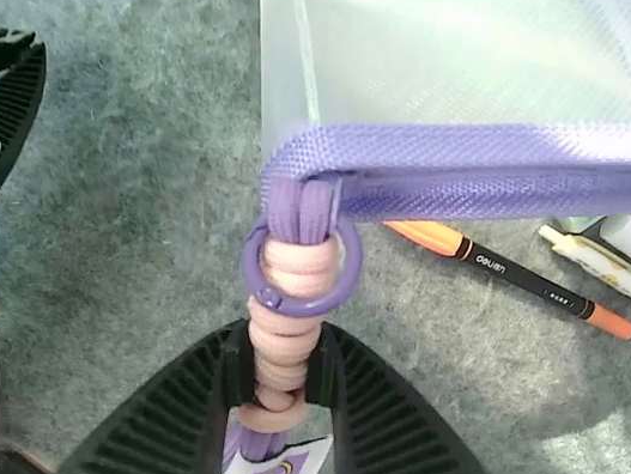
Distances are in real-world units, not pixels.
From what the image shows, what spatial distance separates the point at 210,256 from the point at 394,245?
8.9 centimetres

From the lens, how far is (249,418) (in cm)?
11.9

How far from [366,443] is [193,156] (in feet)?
0.630

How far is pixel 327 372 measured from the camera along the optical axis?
0.363 feet

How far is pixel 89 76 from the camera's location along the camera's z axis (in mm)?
250

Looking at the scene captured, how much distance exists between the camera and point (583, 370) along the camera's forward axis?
27.1cm

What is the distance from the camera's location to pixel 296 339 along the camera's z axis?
111mm

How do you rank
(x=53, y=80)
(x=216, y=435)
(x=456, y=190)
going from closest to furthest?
(x=216, y=435) < (x=456, y=190) < (x=53, y=80)

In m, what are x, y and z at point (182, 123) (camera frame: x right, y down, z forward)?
(-0.061, -0.052, 0.252)

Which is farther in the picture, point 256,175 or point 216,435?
point 256,175

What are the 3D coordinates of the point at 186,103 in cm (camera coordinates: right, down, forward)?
(-5.9, -6.1, 25.1)

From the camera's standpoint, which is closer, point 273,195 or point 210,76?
point 273,195

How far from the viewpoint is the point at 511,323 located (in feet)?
0.878

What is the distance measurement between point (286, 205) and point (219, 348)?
0.035 m

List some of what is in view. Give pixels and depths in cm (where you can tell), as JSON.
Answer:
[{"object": "purple ring", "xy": [303, 271]}, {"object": "orange-tipped pen", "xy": [514, 280], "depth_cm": 25.6}, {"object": "cream pencil", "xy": [619, 278], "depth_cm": 25.6}, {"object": "translucent lavender pouch", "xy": [463, 61]}]

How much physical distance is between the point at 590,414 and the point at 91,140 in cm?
28.0

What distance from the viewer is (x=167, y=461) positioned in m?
0.083

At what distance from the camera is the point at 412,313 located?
26.6 centimetres
